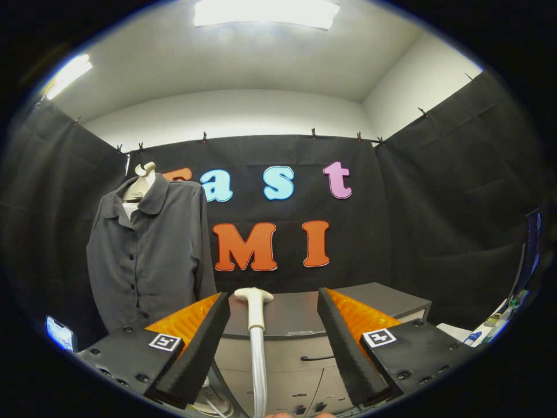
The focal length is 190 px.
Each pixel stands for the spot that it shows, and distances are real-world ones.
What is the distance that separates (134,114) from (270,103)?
2.038m

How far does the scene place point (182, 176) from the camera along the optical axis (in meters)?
1.217

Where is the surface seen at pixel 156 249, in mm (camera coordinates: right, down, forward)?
(-333, 126, 434)

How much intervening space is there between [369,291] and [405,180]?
101.4 centimetres

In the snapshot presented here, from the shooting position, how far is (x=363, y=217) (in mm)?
1206

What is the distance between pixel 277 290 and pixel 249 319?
2.582 feet

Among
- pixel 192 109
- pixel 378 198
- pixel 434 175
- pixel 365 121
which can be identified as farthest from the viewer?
pixel 365 121

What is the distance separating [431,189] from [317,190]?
779 millimetres

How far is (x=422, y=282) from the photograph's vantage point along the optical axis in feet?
2.857

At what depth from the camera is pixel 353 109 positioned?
2128 millimetres

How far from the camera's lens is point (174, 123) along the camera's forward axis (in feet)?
5.994

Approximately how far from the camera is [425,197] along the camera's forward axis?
966mm

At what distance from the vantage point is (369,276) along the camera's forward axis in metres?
1.118

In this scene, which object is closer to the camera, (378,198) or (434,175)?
(434,175)

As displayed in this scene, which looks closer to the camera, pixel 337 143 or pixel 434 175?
pixel 434 175

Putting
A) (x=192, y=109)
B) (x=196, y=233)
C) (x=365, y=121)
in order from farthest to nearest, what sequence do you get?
(x=365, y=121), (x=192, y=109), (x=196, y=233)

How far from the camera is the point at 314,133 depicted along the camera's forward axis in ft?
4.473

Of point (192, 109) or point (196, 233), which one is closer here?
point (196, 233)

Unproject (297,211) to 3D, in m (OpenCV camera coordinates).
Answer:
(0.118, 0.014, 1.185)

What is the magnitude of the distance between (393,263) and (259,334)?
1.239 meters

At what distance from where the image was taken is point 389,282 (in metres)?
1.102

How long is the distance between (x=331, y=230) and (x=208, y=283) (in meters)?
0.895

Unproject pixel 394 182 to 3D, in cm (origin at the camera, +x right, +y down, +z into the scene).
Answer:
(86.9, -24.1, 122.9)
